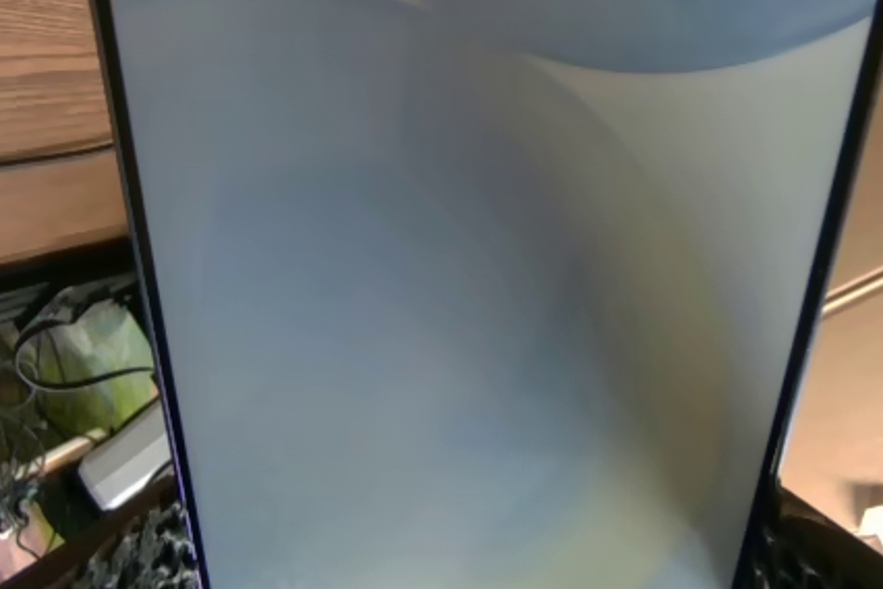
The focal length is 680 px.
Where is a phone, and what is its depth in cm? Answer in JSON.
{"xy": [492, 110], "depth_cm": 6.6}
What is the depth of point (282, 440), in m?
0.080
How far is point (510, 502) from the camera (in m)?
0.083
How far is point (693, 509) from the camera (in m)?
0.082
